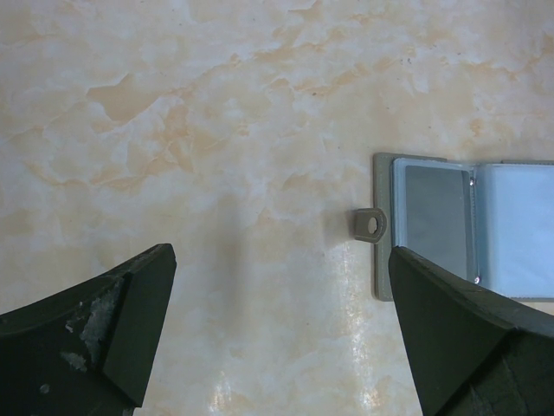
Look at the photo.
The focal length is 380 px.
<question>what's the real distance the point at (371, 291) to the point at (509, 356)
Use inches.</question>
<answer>7.5 in</answer>
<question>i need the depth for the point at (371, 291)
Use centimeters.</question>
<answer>25.6 cm</answer>
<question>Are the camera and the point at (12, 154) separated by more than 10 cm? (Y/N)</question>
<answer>Y</answer>
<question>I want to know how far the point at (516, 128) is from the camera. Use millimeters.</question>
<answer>300 mm</answer>
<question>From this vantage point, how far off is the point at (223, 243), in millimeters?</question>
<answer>240 mm</answer>
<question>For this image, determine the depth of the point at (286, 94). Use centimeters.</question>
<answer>26.3 cm</answer>
